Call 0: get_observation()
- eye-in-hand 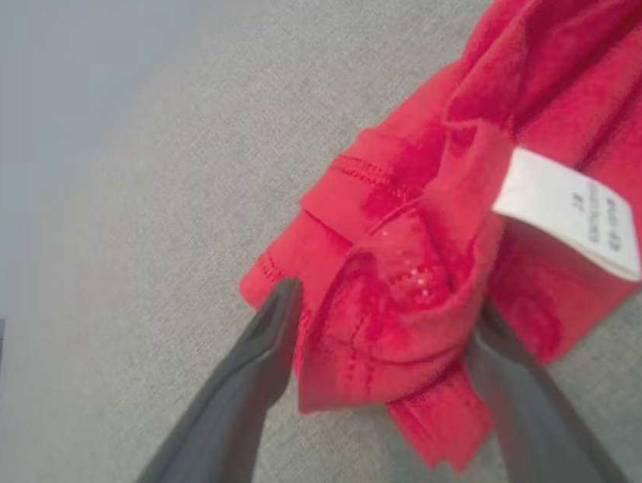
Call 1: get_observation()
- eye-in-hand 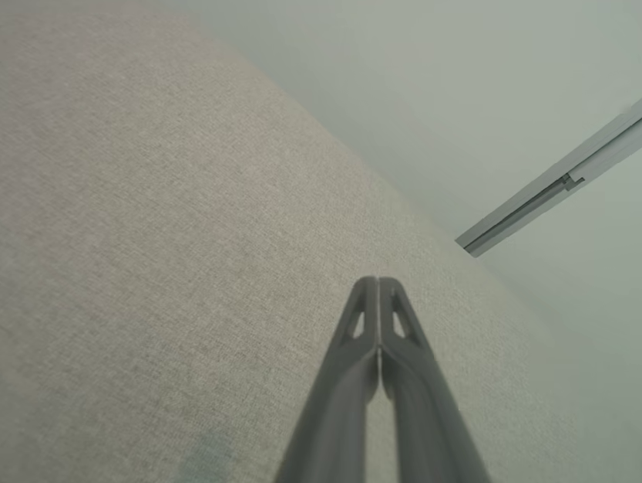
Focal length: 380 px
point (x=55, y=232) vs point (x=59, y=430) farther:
point (x=55, y=232)
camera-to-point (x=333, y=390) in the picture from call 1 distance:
2.7 inches
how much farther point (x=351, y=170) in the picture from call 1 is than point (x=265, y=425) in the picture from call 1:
7.8 inches
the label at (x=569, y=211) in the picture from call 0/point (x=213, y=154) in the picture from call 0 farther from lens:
point (x=213, y=154) in the picture from call 0
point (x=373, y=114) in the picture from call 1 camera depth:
25.4 inches
